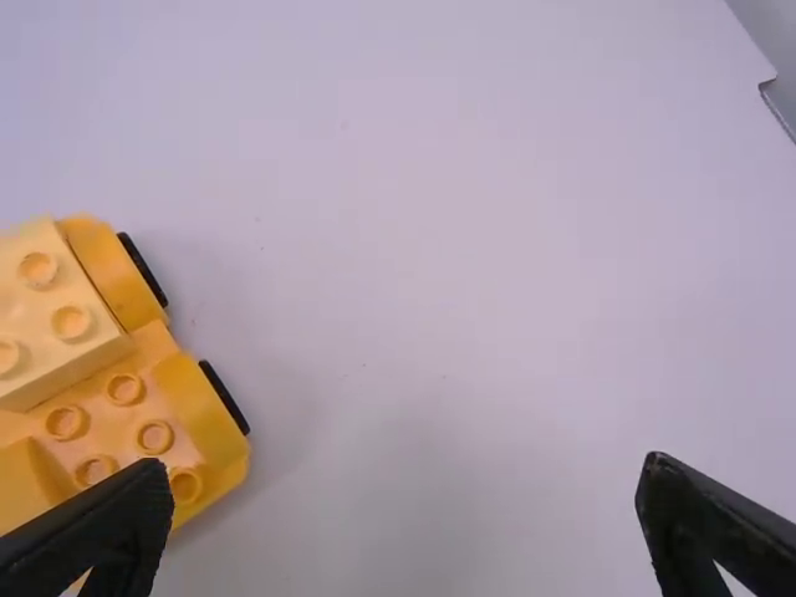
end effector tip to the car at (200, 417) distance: 6.3 centimeters.
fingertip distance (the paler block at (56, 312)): 9.3 centimeters.
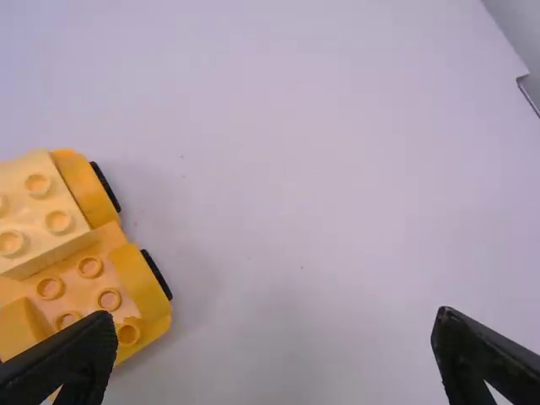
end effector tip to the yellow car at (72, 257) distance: 9.0 centimeters.
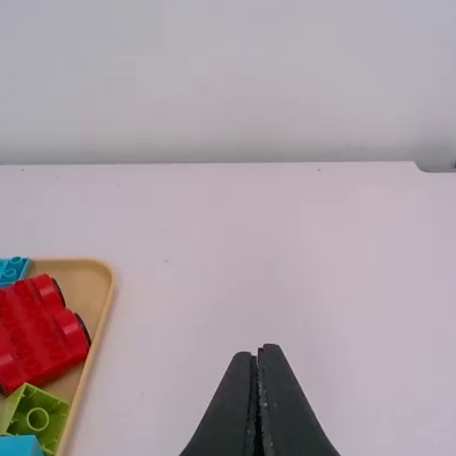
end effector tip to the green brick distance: 22.7 centimeters.
